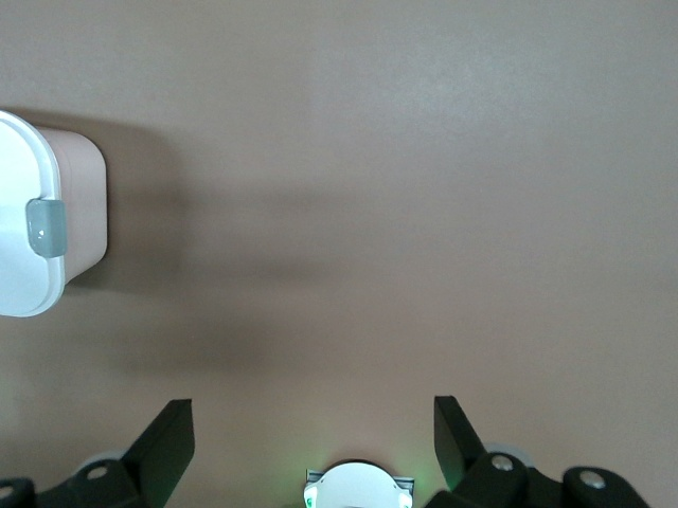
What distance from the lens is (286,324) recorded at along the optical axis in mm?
635

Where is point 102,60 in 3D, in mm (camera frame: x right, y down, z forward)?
(-320, -261, 542)

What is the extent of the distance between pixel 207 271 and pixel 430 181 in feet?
1.159

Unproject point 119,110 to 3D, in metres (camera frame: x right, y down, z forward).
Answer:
(-0.306, -0.200, 0.560)

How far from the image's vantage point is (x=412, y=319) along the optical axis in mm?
618

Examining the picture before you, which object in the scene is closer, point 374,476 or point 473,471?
point 473,471

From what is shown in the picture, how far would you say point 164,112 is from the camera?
556 mm

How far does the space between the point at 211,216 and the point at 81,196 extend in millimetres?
163

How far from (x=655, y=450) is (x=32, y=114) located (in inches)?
42.14

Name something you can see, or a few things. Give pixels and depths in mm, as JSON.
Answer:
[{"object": "grey clip", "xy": [45, 230], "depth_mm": 440}, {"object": "pale pink tub", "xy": [76, 201], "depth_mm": 496}]

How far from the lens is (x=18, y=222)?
438 millimetres

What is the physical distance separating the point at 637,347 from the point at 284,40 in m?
0.665

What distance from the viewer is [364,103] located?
1.758 feet

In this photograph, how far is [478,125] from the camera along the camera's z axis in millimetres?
534

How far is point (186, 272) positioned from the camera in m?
0.622

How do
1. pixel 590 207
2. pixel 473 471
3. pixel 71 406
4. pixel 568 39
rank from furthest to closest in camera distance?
pixel 71 406, pixel 590 207, pixel 568 39, pixel 473 471

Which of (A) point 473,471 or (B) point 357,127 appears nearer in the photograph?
(A) point 473,471

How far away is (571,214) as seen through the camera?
0.559 m
